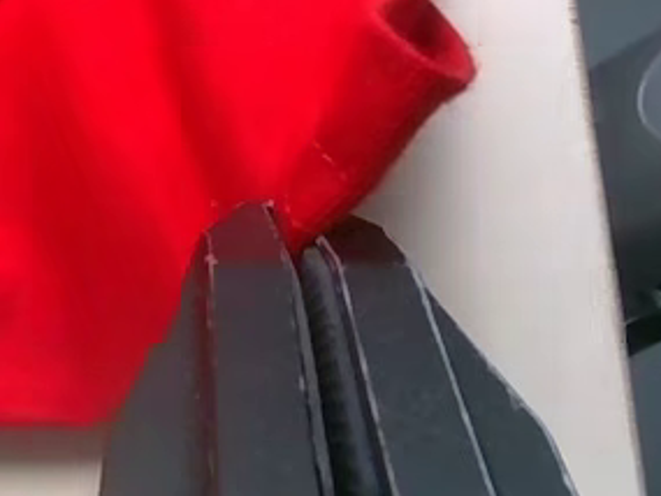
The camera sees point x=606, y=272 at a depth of 15.9cm.
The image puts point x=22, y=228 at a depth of 12.5cm.
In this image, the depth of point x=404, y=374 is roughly 6.9cm.
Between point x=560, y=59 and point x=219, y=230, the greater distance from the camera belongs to point x=560, y=59.
